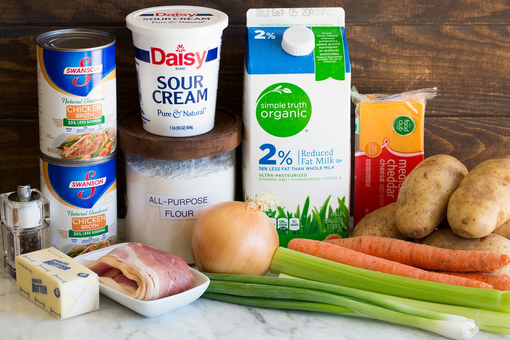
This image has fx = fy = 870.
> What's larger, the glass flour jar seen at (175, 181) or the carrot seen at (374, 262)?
the carrot
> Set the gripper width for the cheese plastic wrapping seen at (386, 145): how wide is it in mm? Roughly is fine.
69 millimeters
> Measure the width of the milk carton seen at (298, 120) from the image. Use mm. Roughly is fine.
99 millimeters
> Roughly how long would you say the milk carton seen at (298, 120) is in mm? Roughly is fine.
210 millimeters
